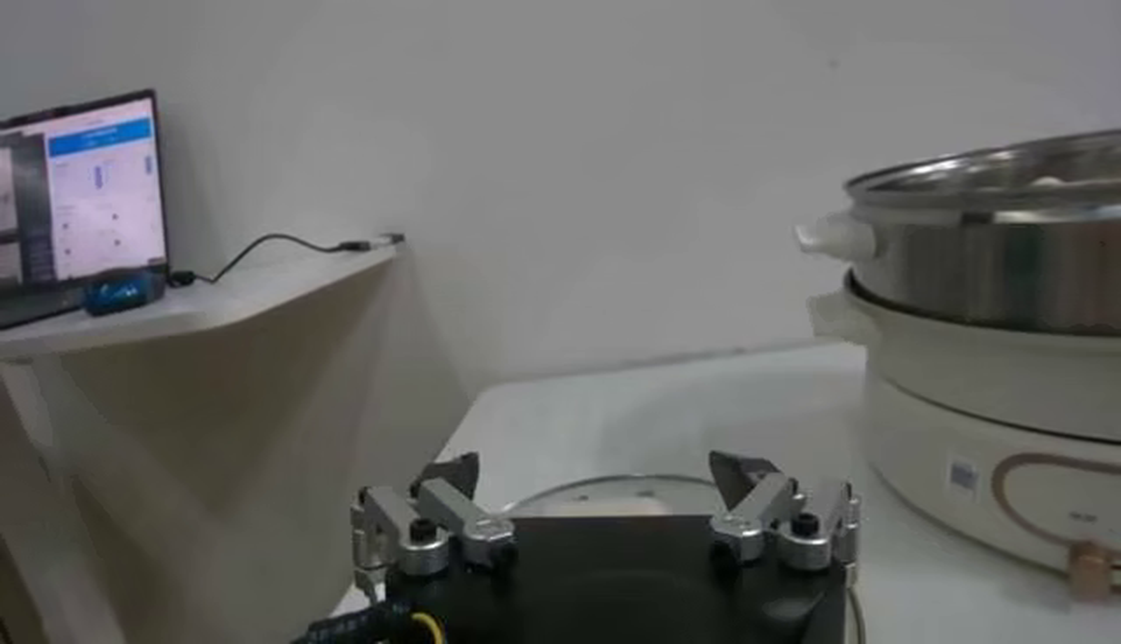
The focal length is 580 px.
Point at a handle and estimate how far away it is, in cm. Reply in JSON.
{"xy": [838, 235], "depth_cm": 37.6}
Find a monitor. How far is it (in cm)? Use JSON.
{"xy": [83, 228], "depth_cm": 75.1}
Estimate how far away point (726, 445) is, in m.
0.52
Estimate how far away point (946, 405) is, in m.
0.34
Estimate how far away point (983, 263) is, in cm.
29.4
